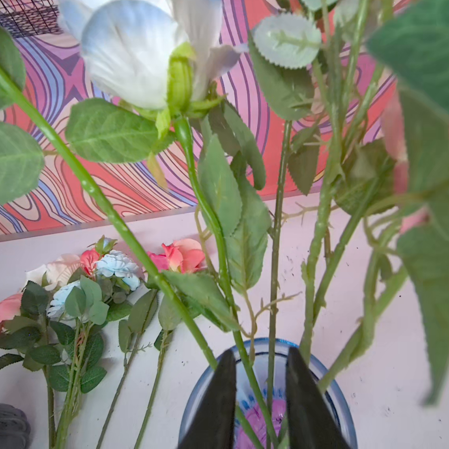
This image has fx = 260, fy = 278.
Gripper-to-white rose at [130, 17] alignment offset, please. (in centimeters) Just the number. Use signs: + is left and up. 4.4, 10.4
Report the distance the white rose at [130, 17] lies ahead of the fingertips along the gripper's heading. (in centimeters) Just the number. 5.6
